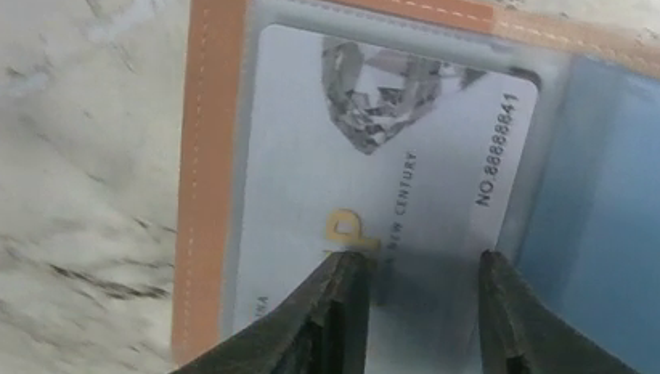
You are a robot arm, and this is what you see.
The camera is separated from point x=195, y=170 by 0.165 m.
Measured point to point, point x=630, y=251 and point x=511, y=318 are 0.047 m apart.
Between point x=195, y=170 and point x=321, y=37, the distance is 0.046 m.
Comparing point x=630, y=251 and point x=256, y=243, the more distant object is point x=256, y=243.
